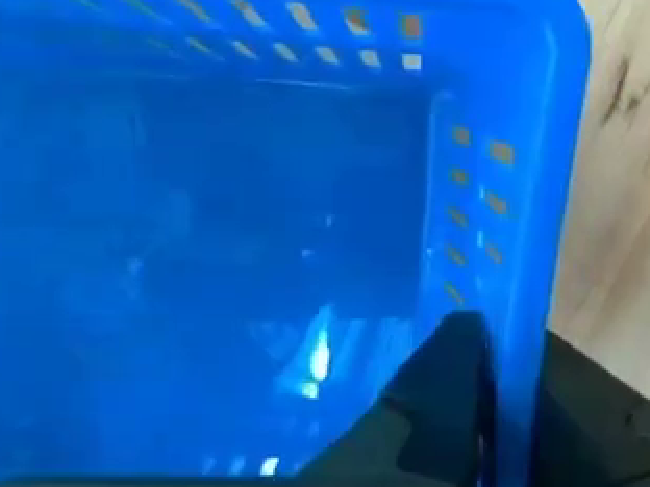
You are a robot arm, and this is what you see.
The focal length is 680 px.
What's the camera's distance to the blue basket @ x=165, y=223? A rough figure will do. About 14 cm.
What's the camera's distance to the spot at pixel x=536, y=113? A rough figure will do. About 7 cm.
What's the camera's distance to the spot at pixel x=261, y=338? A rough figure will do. About 14 cm.
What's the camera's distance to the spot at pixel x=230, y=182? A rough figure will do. About 14 cm.
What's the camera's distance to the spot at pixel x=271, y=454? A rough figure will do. About 15 cm.
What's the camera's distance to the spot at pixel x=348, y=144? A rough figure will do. About 13 cm.
